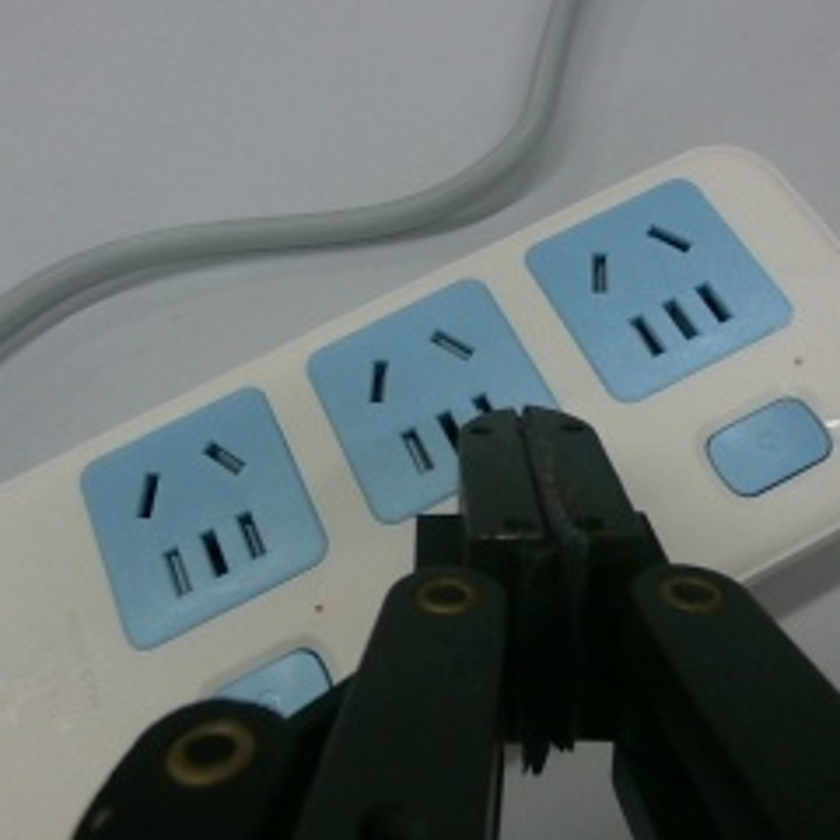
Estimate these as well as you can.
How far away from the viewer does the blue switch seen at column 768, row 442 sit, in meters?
Around 0.117 m.
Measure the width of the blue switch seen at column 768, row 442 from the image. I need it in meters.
Looks like 0.011 m.
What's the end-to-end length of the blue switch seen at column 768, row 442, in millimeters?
I make the blue switch seen at column 768, row 442 about 18 mm.
